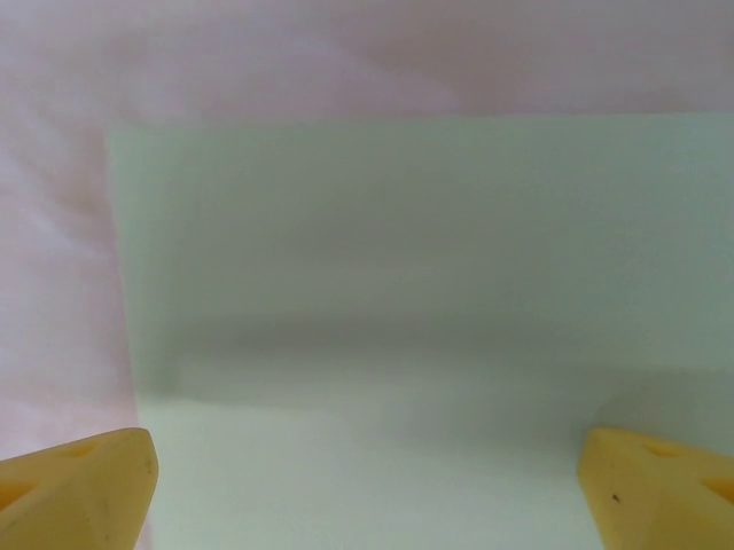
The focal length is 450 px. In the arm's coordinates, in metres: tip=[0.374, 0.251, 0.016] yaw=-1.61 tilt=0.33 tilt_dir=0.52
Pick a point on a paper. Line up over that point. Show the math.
Paper: at (388, 317)
Going straight down, the gripper lands at: (375, 433)
Gap right in the image: about 0.003 m
Gap up in the image: about 0.026 m
Image right, in the arm's axes = (cos(yaw), sin(yaw)) = (cos(-1.61), sin(-1.61)) = (-0.039, -0.999)
Image up, in the arm's axes = (-sin(yaw), cos(yaw)) = (0.999, -0.039)
Move = gap right * image right + gap up * image up = 0.003 * (-0.039, -0.999) + 0.026 * (0.999, -0.039) = (0.026, -0.004) m
Goal = tip + move = (0.374, 0.251) + (0.026, -0.004) = (0.400, 0.247) m
Distance to move = sqrt(0.026^2 + (-0.004)^2) = 0.026 m
Lined up already (within 0.02 m)? 0.026 >= 0.02, so no
